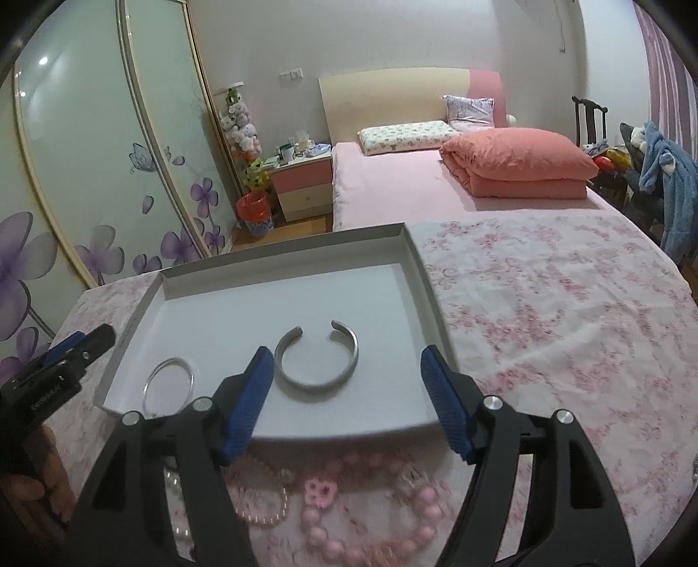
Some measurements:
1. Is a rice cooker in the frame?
no
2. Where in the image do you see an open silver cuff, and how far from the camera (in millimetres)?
column 317, row 360, 209 mm
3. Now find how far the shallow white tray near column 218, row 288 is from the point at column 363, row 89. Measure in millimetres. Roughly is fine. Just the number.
1979
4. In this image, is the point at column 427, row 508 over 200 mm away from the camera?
no
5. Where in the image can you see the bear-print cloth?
not in this picture
